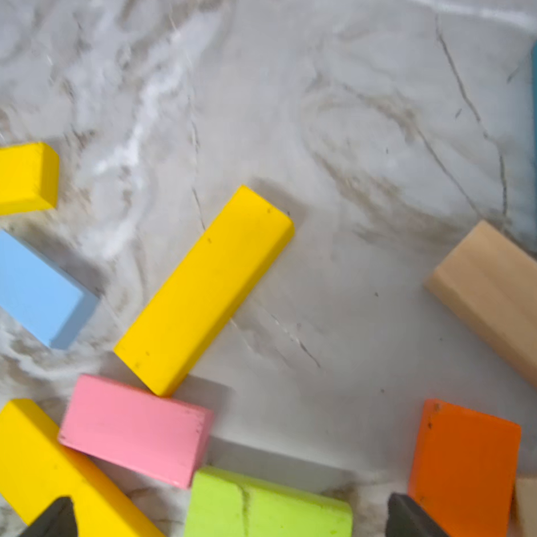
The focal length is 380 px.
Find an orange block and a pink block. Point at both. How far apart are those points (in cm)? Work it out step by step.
Orange block: at (467, 444), depth ≈ 13.4 cm
Pink block: at (144, 432), depth ≈ 15.6 cm
Offset across the image ≈ 11.8 cm
Depth offset = 15.6 − 13.4 = 2.2 cm
Total distance = √(offset across the image² + depth offset²) = √(11.8² + 2.2²) = 12.0 cm
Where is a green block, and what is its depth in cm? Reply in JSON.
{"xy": [269, 534], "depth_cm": 14.1}
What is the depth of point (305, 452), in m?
0.157
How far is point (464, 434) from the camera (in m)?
0.135
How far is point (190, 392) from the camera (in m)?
0.171
